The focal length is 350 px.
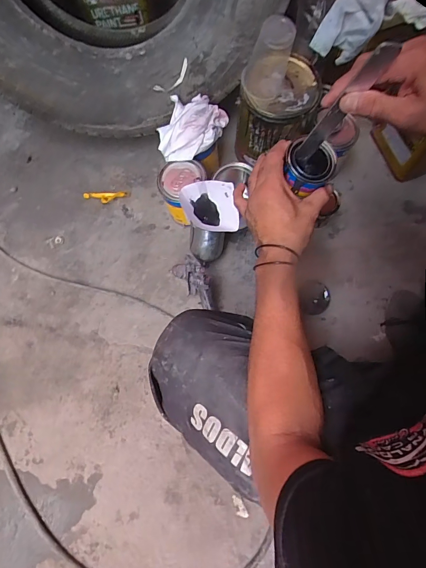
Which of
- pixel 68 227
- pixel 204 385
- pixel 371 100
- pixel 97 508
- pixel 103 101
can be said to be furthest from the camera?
pixel 68 227

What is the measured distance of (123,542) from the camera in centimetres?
69.2

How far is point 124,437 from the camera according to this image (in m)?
0.741

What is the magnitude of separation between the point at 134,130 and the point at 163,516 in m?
0.844

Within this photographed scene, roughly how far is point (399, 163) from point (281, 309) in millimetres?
588

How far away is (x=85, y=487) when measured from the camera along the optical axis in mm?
716

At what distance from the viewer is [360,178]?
0.870 metres

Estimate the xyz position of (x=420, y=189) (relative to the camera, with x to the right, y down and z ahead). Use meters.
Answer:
(0.508, -0.230, 0.862)

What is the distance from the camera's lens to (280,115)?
2.259 feet

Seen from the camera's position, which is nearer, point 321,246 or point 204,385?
point 204,385

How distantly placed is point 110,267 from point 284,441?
2.092ft

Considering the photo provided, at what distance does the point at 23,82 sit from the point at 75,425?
73.2cm

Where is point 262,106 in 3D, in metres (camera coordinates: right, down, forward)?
(0.098, -0.350, 0.693)

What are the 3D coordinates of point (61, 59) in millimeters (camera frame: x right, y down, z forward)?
(-321, -475, 745)

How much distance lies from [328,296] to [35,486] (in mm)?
737

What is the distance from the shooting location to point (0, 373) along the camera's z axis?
0.768 metres

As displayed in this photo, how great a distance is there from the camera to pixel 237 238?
0.839m

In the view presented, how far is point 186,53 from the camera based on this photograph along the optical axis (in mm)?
732

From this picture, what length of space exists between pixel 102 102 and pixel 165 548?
0.942 m

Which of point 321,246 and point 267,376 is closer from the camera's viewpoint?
point 267,376

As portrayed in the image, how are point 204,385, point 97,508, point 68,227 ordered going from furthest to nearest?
point 68,227
point 97,508
point 204,385

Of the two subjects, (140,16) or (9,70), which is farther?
(140,16)

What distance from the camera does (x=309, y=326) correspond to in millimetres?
797
